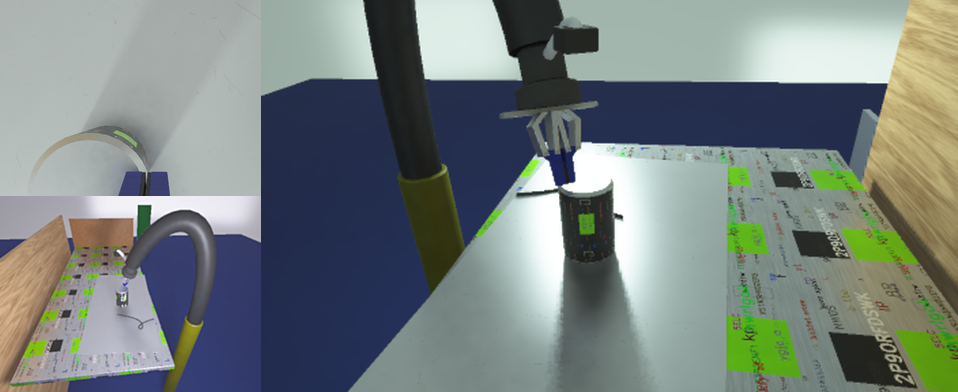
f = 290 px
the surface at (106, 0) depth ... 0.288 m
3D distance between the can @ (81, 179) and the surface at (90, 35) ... 0.158 m
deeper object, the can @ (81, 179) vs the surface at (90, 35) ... The surface at (90, 35)
